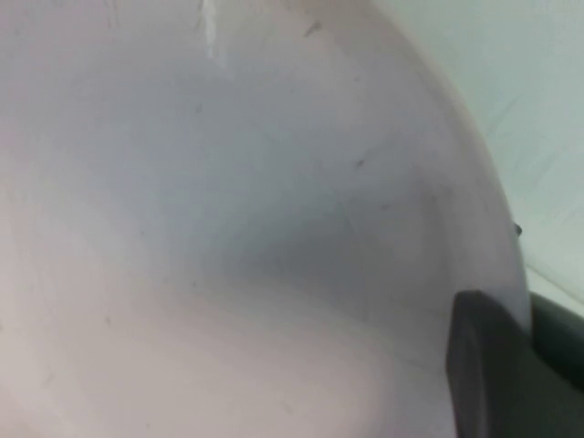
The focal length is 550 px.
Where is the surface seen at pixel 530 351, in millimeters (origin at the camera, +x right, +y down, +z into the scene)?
(38, 20, 86)

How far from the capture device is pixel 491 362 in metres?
0.09

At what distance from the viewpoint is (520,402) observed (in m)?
0.07

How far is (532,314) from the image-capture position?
3.92 inches

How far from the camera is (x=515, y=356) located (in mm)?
85

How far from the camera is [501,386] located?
0.08 m

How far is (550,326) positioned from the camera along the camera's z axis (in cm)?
9.5

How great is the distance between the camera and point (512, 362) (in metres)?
0.08

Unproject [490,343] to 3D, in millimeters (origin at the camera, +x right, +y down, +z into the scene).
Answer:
(34, 19, 91)

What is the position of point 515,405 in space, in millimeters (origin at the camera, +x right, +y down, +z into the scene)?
(30, 23, 71)

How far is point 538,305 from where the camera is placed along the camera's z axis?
104mm

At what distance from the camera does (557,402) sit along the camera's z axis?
2.82 inches
